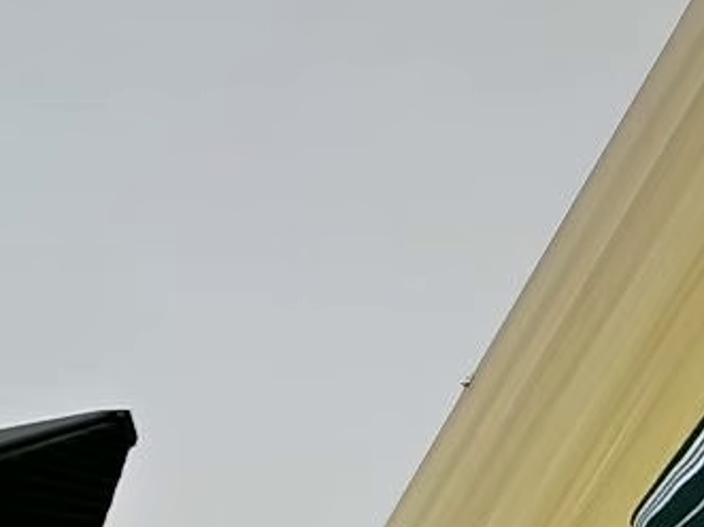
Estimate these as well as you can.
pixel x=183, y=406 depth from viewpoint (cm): 75.5
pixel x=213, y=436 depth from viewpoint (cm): 75.4
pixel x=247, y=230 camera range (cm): 75.1
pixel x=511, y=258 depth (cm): 74.1
